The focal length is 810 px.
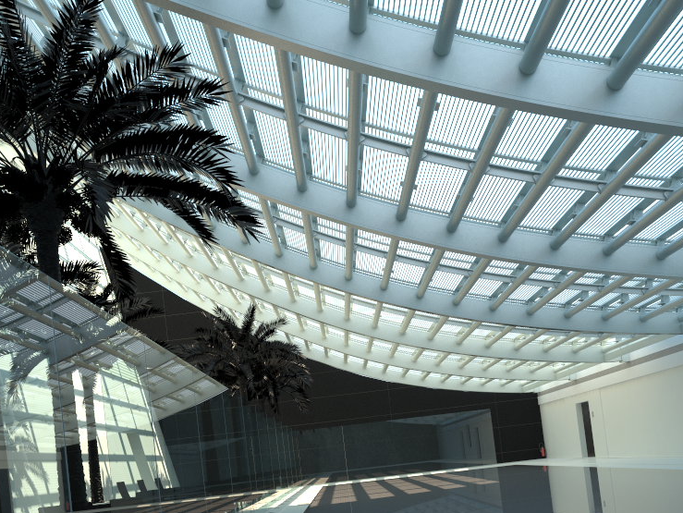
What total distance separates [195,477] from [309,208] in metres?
6.38

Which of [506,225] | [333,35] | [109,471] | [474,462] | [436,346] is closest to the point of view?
[109,471]

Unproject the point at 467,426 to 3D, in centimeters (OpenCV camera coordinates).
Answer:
(596, 793, 3746)

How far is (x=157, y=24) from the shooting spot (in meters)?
11.4

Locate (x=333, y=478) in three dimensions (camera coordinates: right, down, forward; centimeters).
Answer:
(-36, 1033, 3686)

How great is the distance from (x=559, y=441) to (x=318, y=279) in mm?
19592

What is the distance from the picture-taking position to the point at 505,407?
3899 centimetres

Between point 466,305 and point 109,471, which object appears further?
point 466,305

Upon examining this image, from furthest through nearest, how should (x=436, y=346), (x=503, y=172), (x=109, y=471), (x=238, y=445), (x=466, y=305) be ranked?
(x=436, y=346) → (x=466, y=305) → (x=238, y=445) → (x=503, y=172) → (x=109, y=471)

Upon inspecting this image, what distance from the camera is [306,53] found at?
9.65 metres

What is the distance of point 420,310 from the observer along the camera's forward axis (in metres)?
21.2

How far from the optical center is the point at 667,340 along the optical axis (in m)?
23.8

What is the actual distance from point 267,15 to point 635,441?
72.6 feet

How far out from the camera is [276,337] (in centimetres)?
3930

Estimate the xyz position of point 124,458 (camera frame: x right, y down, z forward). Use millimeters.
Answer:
(-2004, 1837, 7174)

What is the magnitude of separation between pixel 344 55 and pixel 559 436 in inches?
1181

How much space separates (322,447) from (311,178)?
2389 cm

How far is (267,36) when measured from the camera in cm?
960

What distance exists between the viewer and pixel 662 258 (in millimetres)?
15095

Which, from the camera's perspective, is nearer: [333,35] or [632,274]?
[333,35]

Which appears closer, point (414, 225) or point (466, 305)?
point (414, 225)

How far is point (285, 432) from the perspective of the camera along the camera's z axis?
29.4 m

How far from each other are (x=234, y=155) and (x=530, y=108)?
744cm
